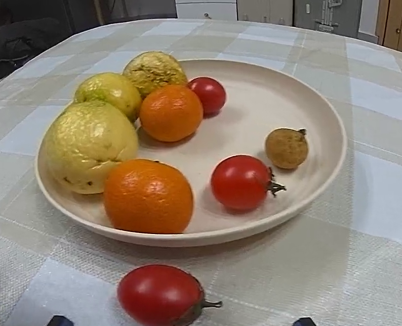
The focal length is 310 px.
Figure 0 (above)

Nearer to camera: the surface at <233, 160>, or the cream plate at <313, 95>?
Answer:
the surface at <233, 160>
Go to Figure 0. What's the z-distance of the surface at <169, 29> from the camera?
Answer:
0.48 m
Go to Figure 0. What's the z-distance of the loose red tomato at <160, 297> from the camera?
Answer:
0.10 m
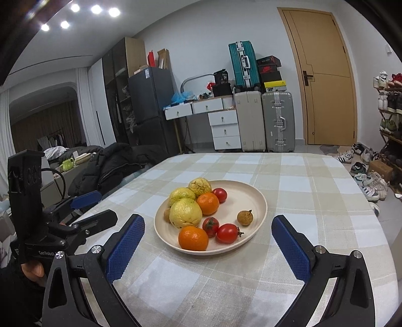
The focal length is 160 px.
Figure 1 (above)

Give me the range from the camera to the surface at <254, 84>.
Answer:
1.65 m
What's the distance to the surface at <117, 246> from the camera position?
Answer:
0.07 m
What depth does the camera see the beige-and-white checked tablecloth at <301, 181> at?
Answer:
0.33 m
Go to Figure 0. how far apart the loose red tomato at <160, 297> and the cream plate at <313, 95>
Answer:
0.18 m
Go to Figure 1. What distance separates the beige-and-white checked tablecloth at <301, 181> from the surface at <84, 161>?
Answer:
1.61 m
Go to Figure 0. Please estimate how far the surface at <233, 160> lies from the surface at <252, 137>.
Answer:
0.07 m
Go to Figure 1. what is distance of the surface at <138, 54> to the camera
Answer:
2.23 m
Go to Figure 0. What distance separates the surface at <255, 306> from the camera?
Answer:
0.12 m
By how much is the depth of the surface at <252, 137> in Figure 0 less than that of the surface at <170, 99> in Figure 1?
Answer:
2.34 m
